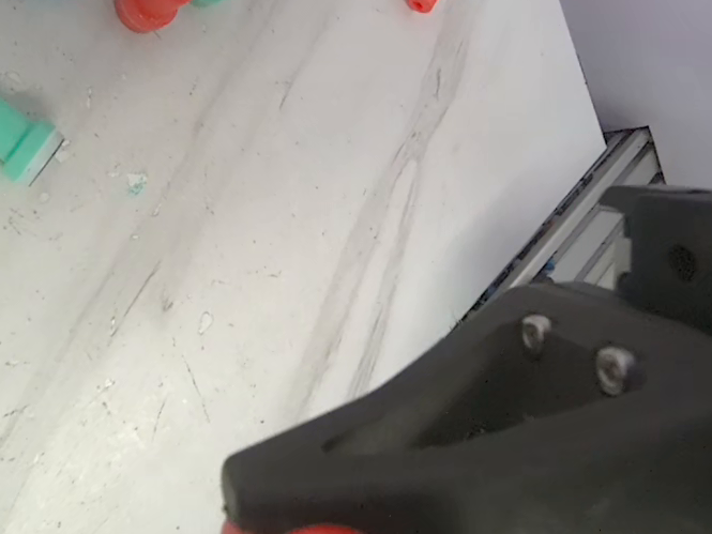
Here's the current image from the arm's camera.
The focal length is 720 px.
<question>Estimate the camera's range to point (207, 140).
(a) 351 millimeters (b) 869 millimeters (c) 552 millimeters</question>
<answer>a</answer>
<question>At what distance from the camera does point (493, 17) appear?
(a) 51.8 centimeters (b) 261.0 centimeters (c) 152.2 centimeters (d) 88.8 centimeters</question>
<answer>a</answer>
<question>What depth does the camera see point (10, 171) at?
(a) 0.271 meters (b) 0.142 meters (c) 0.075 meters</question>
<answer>a</answer>
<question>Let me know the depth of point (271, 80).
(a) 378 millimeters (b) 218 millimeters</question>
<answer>a</answer>
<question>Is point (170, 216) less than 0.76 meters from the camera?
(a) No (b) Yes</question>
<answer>b</answer>
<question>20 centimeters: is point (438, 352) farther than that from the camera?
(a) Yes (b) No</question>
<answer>b</answer>
